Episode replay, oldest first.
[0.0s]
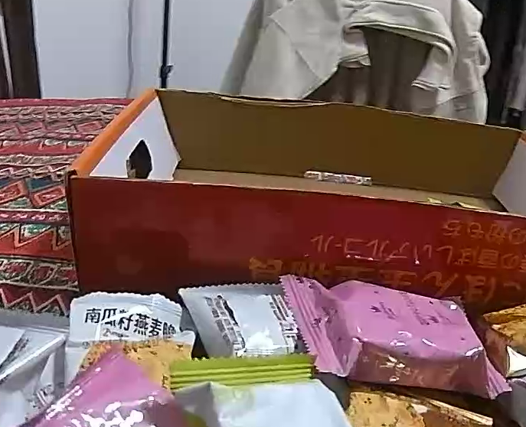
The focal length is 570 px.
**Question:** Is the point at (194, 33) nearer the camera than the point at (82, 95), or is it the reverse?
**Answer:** point at (82, 95)

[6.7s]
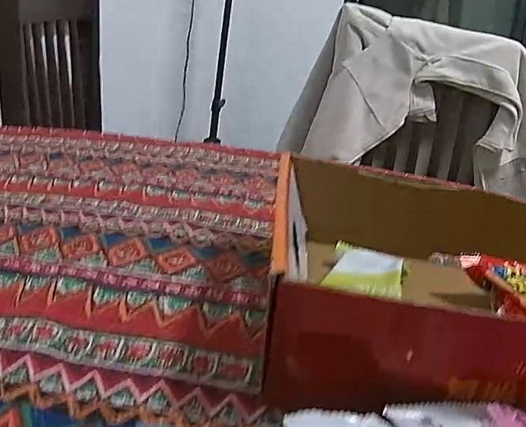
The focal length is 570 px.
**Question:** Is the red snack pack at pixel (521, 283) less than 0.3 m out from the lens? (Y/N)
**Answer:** N

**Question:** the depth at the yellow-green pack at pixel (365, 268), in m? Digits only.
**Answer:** 0.373

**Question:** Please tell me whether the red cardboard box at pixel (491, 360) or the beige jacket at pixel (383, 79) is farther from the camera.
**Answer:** beige jacket

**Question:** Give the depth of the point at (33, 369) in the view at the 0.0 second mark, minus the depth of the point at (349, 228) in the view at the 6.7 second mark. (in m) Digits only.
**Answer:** -0.275

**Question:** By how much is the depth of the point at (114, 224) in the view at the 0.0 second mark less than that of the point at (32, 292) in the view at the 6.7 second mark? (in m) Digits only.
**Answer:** 0.071

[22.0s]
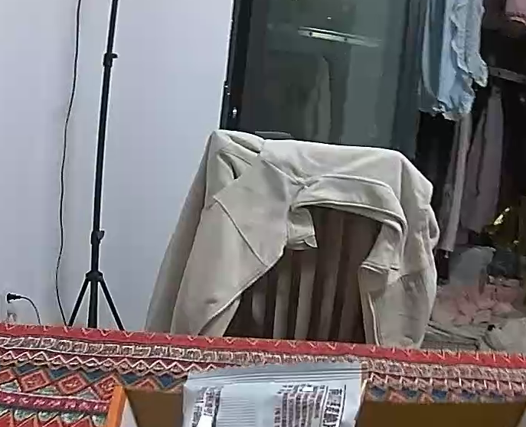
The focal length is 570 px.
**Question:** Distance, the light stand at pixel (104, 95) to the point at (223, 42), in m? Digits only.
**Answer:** 0.438

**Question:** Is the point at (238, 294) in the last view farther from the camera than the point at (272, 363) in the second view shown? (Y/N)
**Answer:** Y

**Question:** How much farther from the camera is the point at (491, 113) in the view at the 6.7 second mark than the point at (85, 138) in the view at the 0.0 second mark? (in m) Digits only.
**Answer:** 0.626

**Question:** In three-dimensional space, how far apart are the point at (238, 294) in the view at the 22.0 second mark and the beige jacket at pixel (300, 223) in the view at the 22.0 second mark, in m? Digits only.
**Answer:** 0.195

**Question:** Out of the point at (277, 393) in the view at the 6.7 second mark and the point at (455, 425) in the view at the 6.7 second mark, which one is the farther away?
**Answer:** point at (277, 393) in the view at the 6.7 second mark

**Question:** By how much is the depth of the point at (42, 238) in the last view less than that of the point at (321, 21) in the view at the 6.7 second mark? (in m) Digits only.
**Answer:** 0.265

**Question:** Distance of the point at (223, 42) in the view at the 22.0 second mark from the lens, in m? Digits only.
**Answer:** 1.873

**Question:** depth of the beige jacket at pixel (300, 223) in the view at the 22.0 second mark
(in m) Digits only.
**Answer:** 1.199

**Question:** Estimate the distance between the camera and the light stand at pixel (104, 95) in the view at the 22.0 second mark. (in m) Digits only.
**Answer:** 1.713

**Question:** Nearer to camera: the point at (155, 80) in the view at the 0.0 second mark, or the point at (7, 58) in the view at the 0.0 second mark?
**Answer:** point at (7, 58) in the view at the 0.0 second mark

